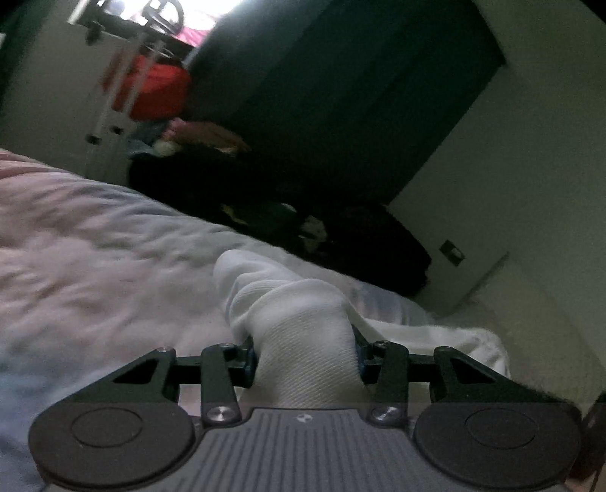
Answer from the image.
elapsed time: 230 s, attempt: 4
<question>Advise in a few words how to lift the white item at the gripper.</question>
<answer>Pinch a fold and lift gently.</answer>
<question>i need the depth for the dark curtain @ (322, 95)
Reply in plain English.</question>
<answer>It's 1.34 m away.</answer>
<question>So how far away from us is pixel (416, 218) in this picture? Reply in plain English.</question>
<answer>Roughly 1.82 m.</answer>
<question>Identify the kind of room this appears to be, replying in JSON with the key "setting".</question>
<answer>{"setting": "bedroom"}</answer>
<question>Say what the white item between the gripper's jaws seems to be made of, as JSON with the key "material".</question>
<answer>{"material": "fabric"}</answer>
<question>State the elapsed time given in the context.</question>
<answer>230 s</answer>
